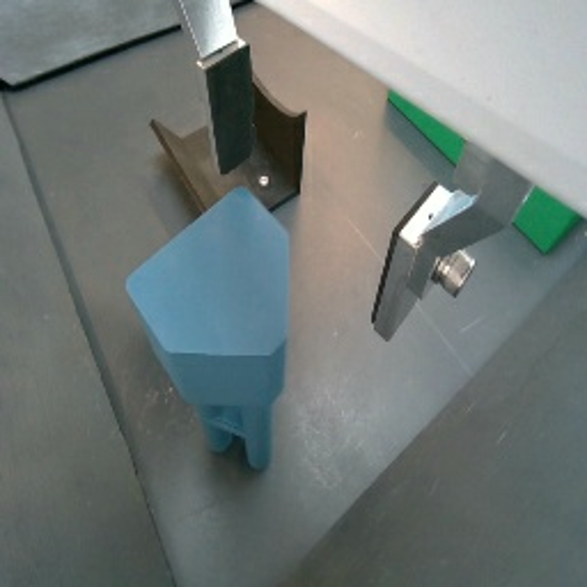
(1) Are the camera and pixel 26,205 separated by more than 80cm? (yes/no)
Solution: No
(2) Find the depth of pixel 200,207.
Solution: Approximately 31.5cm
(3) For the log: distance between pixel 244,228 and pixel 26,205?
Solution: Approximately 28.5cm
